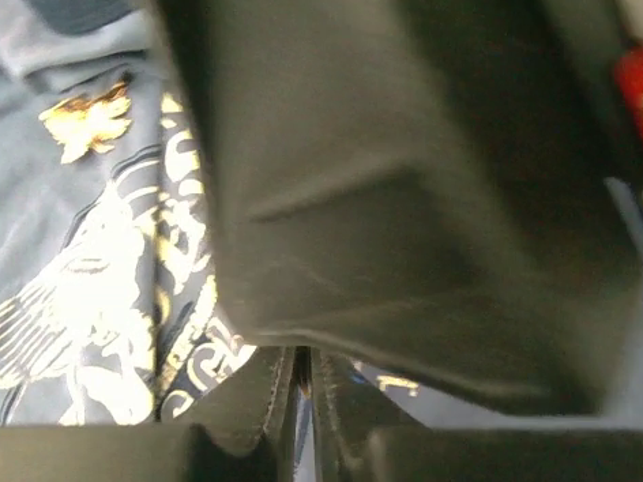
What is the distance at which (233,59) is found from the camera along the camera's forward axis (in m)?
0.064

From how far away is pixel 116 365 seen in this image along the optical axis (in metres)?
0.209

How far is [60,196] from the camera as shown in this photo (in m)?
0.235

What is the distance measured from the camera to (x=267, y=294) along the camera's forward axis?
8.7 centimetres

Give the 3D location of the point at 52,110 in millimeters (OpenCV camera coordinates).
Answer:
(-118, -57, 234)

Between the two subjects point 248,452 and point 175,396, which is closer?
point 248,452

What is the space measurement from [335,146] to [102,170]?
19.3cm

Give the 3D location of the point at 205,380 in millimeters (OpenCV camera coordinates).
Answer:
(-47, 56, 210)

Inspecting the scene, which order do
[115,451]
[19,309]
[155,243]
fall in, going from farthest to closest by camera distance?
[19,309] > [155,243] > [115,451]

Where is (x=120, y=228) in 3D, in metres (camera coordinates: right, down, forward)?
(-0.082, -0.005, 0.216)

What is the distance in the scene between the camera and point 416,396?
184 mm

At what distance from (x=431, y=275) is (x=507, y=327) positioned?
0.011 meters

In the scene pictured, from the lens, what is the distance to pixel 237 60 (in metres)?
0.063

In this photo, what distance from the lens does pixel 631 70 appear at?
4.4 cm

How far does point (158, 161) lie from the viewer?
219mm

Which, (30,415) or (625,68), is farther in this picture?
(30,415)

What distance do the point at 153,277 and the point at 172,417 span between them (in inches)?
2.26

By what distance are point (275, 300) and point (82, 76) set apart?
0.167 metres

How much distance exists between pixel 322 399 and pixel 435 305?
0.038 m

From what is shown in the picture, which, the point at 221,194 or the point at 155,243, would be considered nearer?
the point at 221,194

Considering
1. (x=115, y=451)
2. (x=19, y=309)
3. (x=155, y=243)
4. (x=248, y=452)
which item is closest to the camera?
(x=115, y=451)

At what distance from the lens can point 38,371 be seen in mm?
232

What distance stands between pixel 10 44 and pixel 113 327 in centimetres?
12.2
